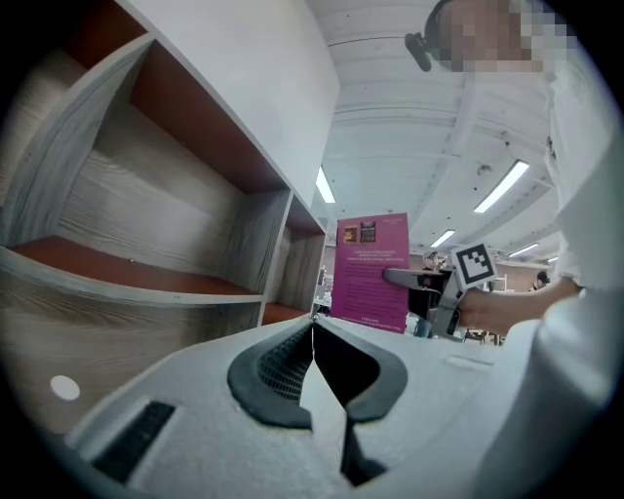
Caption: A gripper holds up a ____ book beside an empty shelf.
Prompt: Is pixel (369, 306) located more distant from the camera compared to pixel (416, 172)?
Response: no

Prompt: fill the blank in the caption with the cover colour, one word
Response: Pink

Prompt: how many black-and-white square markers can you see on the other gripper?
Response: There is one square marker visible.

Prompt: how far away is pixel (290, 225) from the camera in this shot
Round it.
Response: Depth: 0.49 metres.

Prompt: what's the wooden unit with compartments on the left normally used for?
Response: Storing or displaying things

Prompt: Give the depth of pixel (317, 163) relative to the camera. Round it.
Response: Roughly 0.71 metres from the viewpoint.

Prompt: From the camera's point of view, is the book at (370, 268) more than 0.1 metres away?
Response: yes

